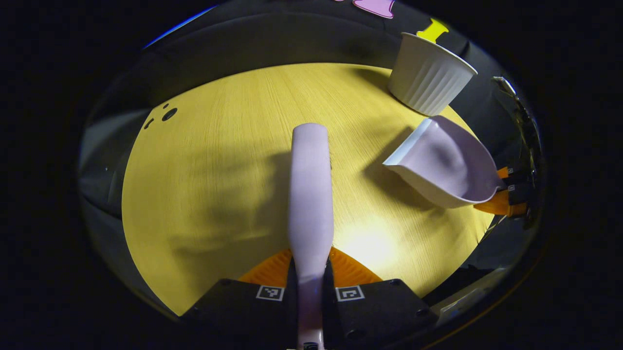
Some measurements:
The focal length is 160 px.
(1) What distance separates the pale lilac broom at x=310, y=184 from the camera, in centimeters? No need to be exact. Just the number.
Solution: 11
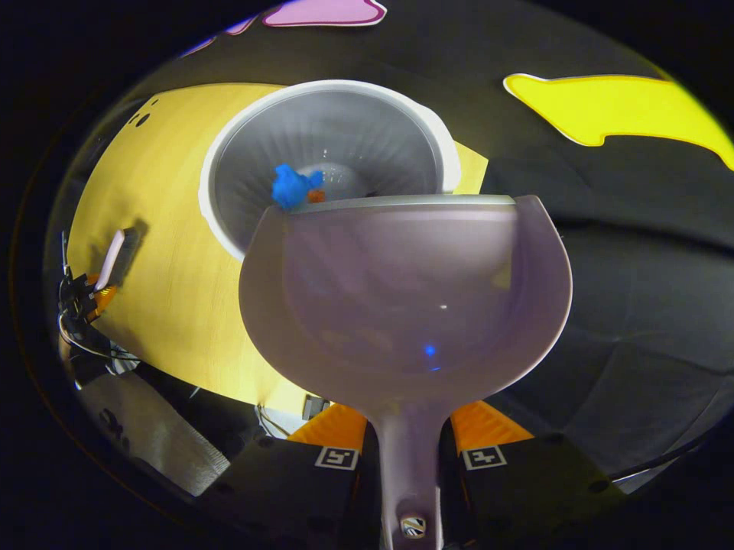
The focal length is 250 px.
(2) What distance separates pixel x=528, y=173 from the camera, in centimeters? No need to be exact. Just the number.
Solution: 36
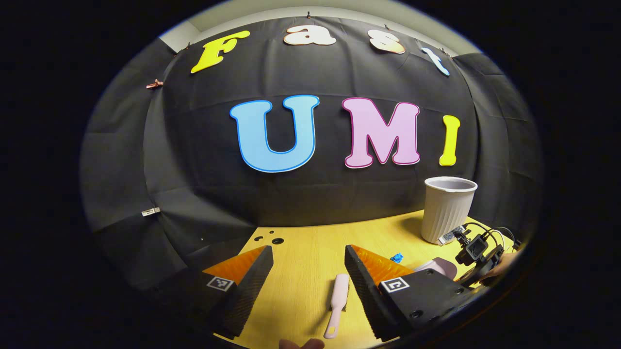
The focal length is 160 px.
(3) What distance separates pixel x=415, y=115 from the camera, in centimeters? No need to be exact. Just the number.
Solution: 50
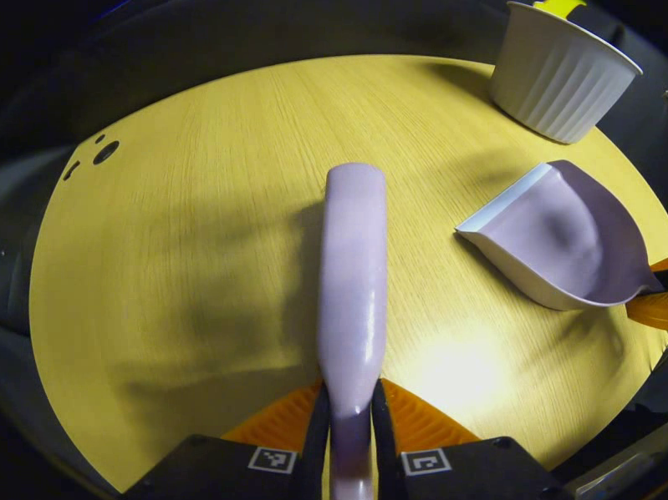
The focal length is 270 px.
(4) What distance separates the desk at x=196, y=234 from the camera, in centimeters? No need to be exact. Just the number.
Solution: 22
